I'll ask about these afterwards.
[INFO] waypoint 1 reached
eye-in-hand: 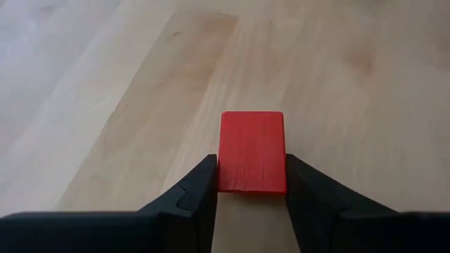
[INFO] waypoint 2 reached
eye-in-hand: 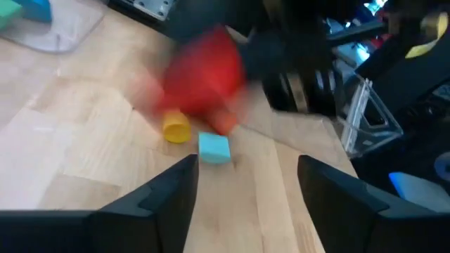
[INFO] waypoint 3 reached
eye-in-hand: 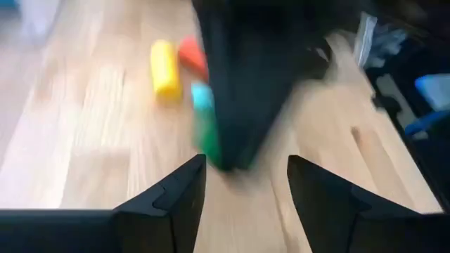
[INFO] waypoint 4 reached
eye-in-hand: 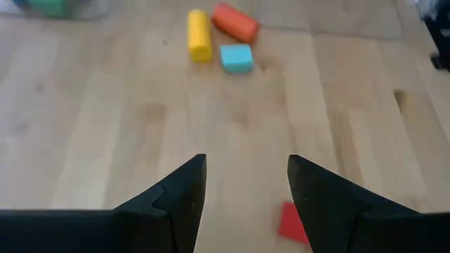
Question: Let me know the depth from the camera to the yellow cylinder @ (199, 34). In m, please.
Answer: 0.273 m.

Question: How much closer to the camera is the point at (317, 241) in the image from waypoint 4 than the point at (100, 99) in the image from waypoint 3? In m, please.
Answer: 0.154 m.

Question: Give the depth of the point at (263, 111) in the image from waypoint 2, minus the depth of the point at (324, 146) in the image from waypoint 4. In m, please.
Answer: 0.129 m.

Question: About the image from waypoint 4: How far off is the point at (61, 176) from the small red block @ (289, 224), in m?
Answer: 0.221 m.

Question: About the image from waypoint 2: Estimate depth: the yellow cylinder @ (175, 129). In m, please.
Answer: 0.234 m.

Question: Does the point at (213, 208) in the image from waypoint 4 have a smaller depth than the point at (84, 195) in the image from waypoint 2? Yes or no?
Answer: No.

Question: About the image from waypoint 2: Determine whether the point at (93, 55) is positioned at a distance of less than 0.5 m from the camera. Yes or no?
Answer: Yes.

